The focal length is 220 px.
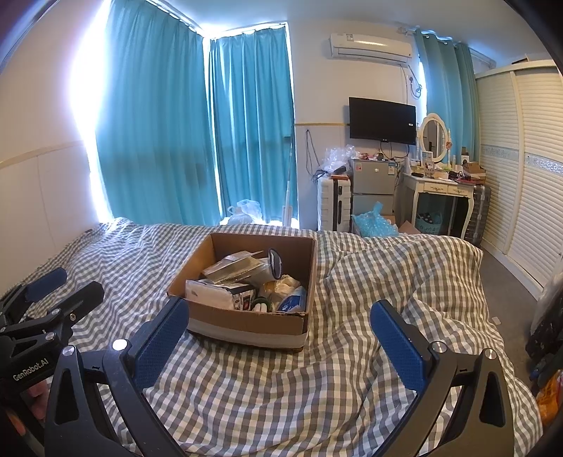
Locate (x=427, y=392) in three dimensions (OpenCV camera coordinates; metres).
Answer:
(0.046, 0.049, 0.043)

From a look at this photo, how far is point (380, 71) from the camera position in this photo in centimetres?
155.0

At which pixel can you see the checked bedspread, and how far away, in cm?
[345, 380], 22.8 cm

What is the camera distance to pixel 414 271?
1.212 feet

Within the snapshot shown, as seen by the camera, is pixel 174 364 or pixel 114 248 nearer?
pixel 174 364

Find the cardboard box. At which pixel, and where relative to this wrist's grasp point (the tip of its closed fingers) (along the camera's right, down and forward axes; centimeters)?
(246, 325), offset (-4.9, 8.9, 15.3)

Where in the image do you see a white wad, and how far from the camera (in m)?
[287, 283], 0.393 m

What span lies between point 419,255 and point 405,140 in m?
1.975

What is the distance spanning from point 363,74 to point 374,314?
7.771 ft

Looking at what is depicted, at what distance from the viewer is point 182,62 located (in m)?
1.375

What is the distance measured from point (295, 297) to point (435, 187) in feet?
6.255

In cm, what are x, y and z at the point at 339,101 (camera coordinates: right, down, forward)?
(57.7, -132.0, 178.2)

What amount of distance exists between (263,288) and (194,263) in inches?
5.33

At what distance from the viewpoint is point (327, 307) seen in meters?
0.390

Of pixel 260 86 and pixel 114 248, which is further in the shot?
pixel 260 86

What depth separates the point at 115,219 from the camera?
0.863 meters

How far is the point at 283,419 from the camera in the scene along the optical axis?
0.668 feet

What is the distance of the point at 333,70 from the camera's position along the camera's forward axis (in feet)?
5.431

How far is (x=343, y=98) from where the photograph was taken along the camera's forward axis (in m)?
1.761

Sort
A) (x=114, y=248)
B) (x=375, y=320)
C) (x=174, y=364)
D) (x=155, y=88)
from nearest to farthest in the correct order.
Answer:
(x=375, y=320), (x=174, y=364), (x=114, y=248), (x=155, y=88)
